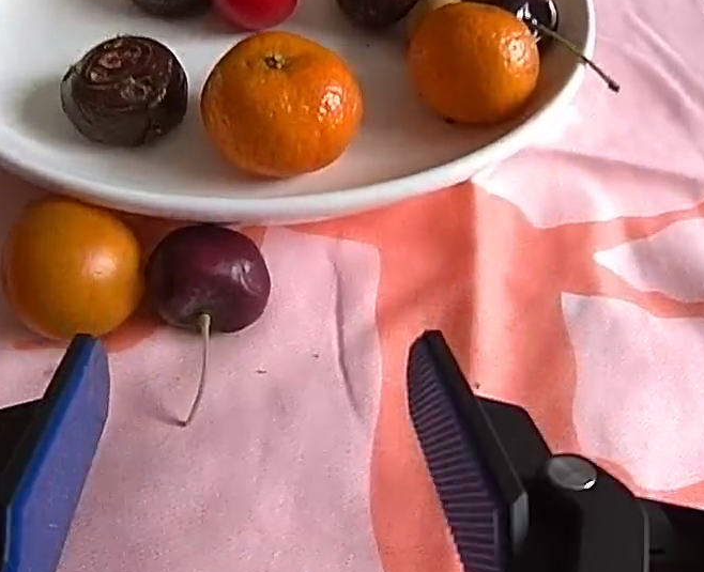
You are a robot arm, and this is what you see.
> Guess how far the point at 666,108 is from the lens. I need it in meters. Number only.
0.234
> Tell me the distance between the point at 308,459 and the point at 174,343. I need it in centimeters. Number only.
4.7
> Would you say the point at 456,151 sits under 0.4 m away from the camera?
yes
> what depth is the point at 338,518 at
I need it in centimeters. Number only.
15.1
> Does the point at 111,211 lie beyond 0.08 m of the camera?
yes
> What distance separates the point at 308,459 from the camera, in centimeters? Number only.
15.8
